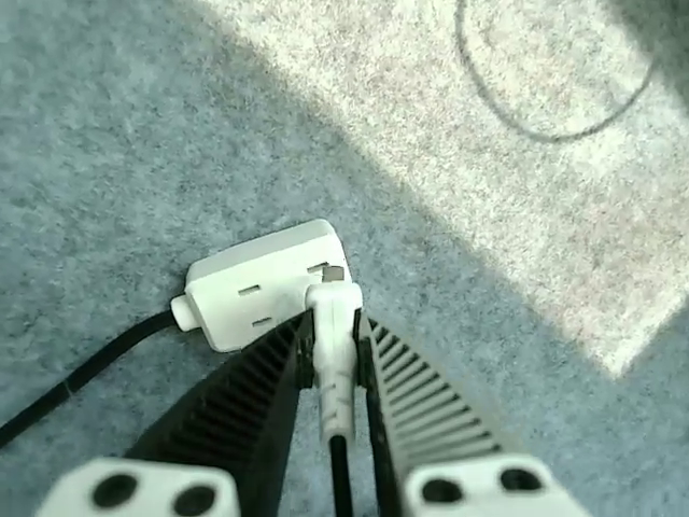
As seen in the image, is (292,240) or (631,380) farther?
(631,380)

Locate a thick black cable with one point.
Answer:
(86, 366)

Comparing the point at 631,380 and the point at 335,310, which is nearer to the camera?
the point at 335,310

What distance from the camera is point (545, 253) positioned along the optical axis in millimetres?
206

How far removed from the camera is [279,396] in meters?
0.100

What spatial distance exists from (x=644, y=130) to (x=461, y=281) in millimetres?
100

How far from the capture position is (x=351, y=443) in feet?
0.361

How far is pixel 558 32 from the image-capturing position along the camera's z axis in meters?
0.178

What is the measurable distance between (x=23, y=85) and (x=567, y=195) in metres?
0.193

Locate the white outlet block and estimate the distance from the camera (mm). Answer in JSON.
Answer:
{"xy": [258, 285], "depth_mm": 153}

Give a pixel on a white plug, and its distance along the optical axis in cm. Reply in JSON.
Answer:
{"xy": [334, 377], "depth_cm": 11.9}

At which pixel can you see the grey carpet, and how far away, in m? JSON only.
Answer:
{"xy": [129, 129], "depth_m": 0.142}

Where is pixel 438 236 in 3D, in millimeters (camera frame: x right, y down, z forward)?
(36, -9, 187)

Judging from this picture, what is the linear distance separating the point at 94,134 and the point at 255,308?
0.069 metres

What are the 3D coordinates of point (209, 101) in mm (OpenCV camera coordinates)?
(-41, -48, 147)

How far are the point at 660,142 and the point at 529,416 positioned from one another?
0.444ft

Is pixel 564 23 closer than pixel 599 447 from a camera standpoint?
Yes

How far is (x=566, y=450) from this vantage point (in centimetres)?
25.0

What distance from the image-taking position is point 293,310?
0.158 metres

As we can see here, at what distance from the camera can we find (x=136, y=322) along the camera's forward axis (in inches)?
6.29

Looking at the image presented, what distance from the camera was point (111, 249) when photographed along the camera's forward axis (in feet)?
0.493
